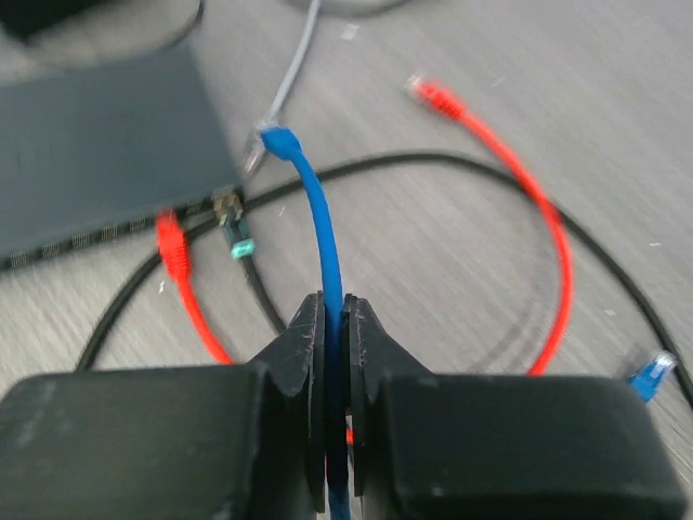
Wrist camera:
depth from camera for the surface at (283, 262) Answer: 24.0 centimetres.
If you stretched a string from the surface at (440, 262) straight to the surface at (283, 262), how long would it be? Answer: 9.3 centimetres.
In this picture, how far from the camera is the surface at (538, 242)? Answer: 26.8 centimetres.
